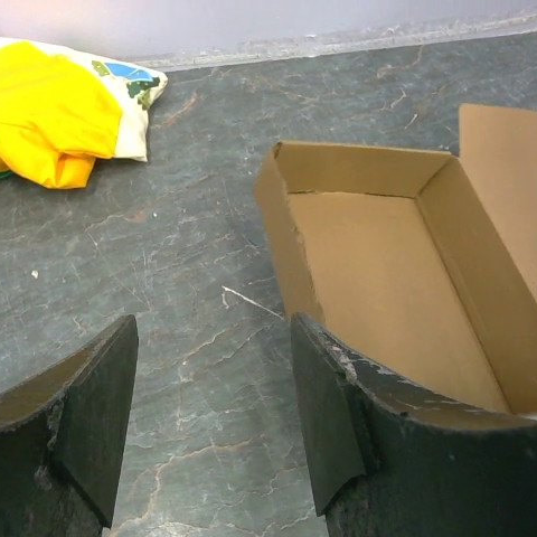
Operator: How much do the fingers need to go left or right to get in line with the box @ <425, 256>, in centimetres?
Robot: 19.5 centimeters to the right
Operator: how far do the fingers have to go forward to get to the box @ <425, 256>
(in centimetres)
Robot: 17.7 centimeters
